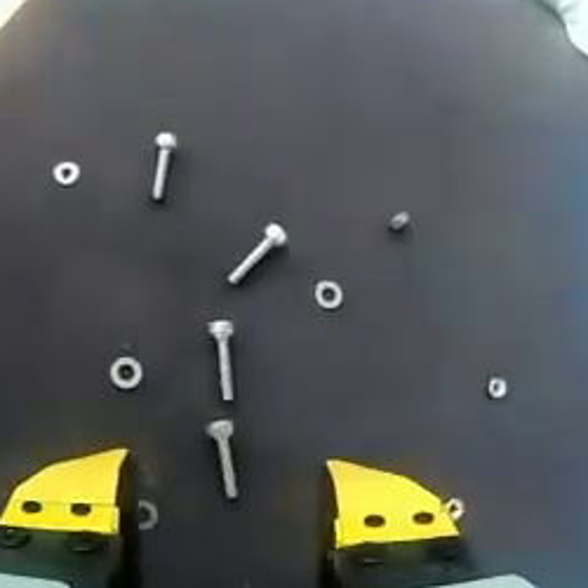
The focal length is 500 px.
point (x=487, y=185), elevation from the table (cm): 0.0
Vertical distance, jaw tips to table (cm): 2.5
